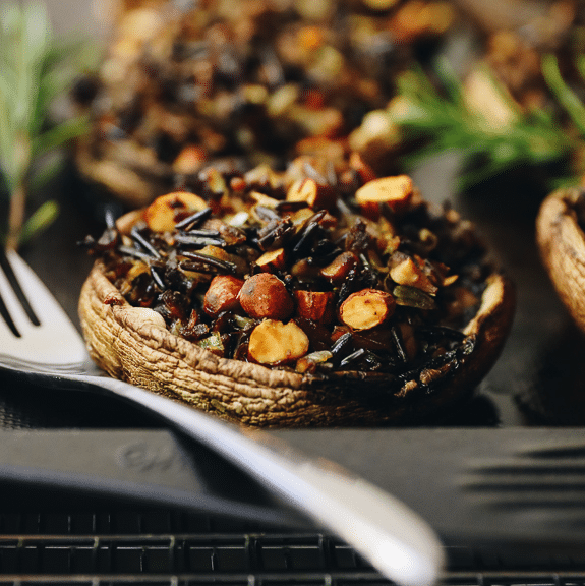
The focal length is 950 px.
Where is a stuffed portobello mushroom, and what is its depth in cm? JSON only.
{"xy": [296, 297], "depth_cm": 19.2}
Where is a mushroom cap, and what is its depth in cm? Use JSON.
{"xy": [272, 387], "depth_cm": 18.4}
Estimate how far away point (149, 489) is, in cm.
16.8
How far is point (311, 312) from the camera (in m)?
0.191
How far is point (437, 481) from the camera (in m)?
0.167
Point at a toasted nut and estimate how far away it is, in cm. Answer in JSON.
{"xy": [170, 210], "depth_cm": 21.1}
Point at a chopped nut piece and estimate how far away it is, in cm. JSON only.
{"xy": [277, 343], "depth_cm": 18.6}
